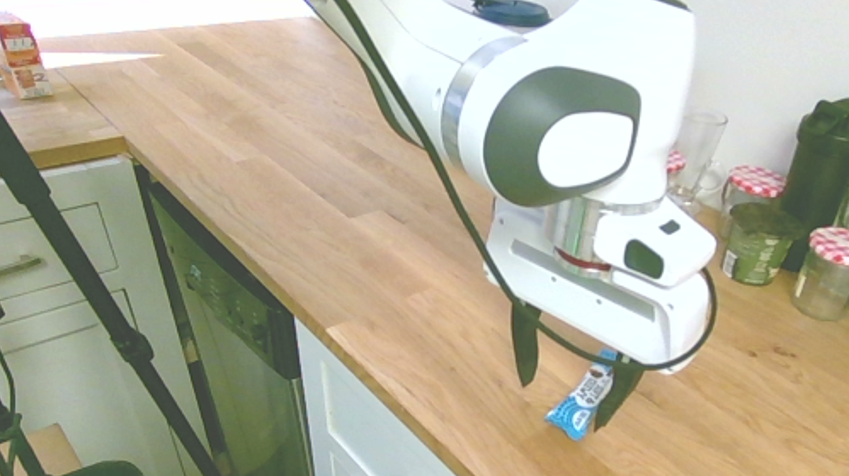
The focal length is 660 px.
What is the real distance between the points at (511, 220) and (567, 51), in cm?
18.6
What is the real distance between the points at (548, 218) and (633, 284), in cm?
8.1
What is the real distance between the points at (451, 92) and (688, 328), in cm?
23.2
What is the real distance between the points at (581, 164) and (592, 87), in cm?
4.3
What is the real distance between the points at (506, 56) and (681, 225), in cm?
18.5
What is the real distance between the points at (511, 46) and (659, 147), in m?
0.123
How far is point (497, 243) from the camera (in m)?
0.569
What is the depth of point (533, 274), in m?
0.557
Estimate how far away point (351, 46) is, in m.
0.416
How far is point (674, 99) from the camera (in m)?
0.430
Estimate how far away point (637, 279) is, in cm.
48.0
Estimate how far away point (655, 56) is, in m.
0.407
